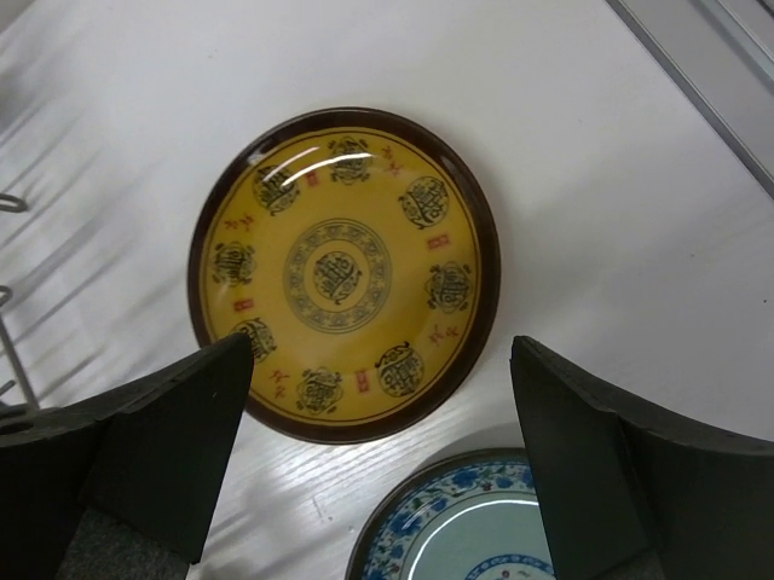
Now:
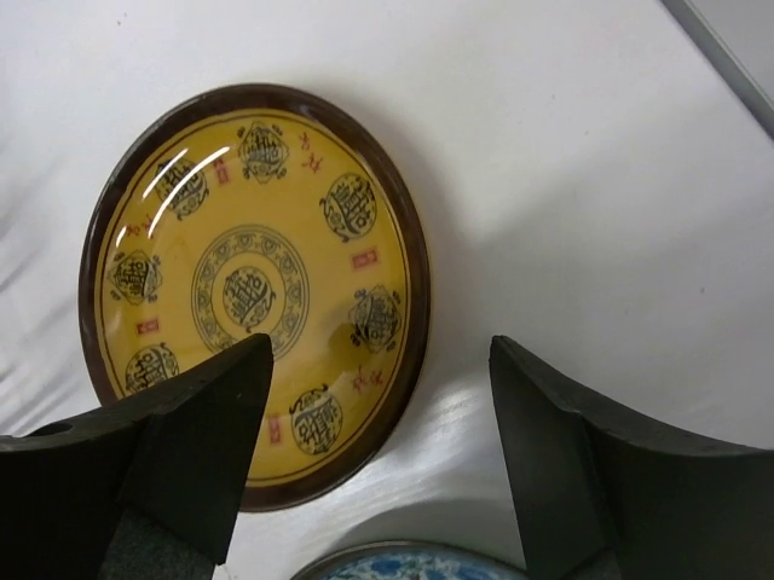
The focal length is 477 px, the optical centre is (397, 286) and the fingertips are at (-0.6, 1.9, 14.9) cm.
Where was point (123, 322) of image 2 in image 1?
[223, 301]
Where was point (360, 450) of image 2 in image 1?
[442, 388]
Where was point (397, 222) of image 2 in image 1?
[468, 212]
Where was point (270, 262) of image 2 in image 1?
[356, 247]
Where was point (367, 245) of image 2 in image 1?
[440, 231]
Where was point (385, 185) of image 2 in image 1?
[458, 184]
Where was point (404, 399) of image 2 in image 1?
[479, 345]
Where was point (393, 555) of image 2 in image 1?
[472, 466]
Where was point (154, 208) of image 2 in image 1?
[250, 207]
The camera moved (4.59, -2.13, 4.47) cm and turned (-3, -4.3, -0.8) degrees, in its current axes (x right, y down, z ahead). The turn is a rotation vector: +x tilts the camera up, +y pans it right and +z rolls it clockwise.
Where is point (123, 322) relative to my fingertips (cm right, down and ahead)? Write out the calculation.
Same point in image 1: (223, 301)
Lens distortion: small
Without the rotation = (223, 301) rotated by (3, 4.3, 0.8) degrees = (263, 274)
Parallax in x = 263 - 123 = 140 px
Pixels from centre = 263 - 397 = -134 px
Depth = (focal length * move right - pixels from centre * move ahead) / parallax = (477 * 4.59 - (-134) * 4.47) / 140 = (2189.43 - (-598.98)) / 140 = 2788.41 / 140 = 19.9 cm
Right of the camera ~ -11.6 cm
Down from the camera ~ 1.5 cm
From the fingertips = (right, down, depth) - fingertips = (-11.6, 1.5, 19.9) - (-0.6, 1.9, 14.9) = (-11.0, -0.4, 5.0) cm
Between the fingers? no
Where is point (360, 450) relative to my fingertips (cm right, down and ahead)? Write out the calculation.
Same point in image 1: (442, 388)
Lens distortion: small
Without the rotation = (442, 388) rotated by (3, 4.3, 0.8) degrees = (477, 364)
Parallax in x = 477 - 360 = 117 px
Pixels from centre = 477 - 397 = 80 px
Depth = (focal length * move right - pixels from centre * move ahead) / parallax = (477 * 4.59 - 80 * 4.47) / 117 = (2189.43 - 357.6) / 117 = 1831.83 / 117 = 15.7 cm
Right of the camera = (x - centre x) * depth / focal length = (360 - 397) * 15.7 / 477 = -1.2 cm
Down from the camera = (y - centre y) * depth / focal length = (450 - 286) * 15.7 / 477 = 5.4 cm
From the fingertips = (right, down, depth) - fingertips = (-1.2, 5.4, 15.7) - (-0.6, 1.9, 14.9) = (-0.6, 3.5, 0.8) cm
Between the fingers? no
